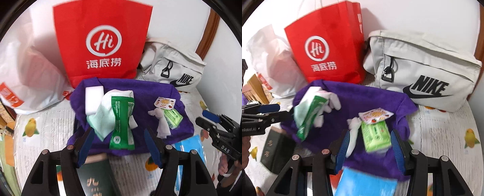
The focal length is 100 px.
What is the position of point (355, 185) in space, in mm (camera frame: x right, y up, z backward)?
(-15, -128, -113)

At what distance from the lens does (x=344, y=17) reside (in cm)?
19.4

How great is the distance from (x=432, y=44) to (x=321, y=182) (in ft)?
0.956

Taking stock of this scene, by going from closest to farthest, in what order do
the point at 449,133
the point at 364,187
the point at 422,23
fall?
the point at 364,187 < the point at 449,133 < the point at 422,23

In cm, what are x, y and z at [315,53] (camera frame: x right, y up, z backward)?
(-14.7, 13.7, -27.5)

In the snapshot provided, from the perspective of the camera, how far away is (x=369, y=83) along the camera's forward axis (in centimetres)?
36.6

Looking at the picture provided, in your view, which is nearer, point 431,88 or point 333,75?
point 431,88

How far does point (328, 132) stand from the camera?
0.243 metres

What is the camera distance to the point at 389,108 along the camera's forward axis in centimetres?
26.1

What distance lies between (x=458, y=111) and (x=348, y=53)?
0.386m

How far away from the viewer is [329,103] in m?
0.272

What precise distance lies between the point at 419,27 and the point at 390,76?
0.227 meters

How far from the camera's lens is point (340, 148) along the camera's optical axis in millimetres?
80

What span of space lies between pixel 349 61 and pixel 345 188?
29.5cm

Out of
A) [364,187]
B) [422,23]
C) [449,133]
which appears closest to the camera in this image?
[364,187]

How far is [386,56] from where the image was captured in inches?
9.28

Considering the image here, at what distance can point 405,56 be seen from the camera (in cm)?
20.5

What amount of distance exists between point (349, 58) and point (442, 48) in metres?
0.245

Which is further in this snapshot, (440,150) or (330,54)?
(330,54)

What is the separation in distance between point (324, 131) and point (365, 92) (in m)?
0.155

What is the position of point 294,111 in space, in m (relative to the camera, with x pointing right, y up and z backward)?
(-0.224, -0.038, -0.282)

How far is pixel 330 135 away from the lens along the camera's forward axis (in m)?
0.236

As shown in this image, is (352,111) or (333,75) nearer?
(352,111)
